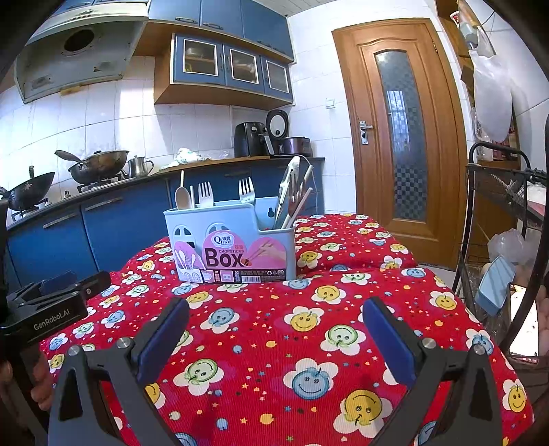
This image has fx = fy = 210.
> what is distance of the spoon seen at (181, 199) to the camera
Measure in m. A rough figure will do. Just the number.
0.31
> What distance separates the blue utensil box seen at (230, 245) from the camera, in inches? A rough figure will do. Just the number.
11
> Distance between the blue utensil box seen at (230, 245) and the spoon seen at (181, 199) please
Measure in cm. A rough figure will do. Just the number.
13
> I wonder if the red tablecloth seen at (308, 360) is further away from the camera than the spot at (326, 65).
nope
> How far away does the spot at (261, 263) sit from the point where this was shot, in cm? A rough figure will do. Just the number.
28
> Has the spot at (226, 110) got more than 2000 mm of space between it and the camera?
nope
